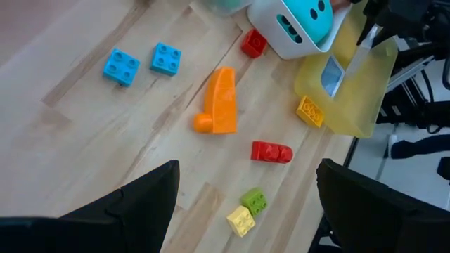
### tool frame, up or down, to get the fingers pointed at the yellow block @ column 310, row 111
down

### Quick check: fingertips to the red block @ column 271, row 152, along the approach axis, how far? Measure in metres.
0.226 metres

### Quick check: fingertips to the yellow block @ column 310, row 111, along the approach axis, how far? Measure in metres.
0.317 metres

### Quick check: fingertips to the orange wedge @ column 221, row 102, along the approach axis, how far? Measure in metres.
0.215 metres

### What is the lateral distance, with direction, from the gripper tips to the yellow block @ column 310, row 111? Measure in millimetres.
right 145 millimetres

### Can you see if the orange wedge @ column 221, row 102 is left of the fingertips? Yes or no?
yes

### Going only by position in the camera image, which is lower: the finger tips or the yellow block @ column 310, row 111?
the finger tips

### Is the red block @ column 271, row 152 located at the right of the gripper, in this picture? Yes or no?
yes

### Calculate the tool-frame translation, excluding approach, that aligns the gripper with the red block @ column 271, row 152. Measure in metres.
right 0.059 metres and down 0.101 metres

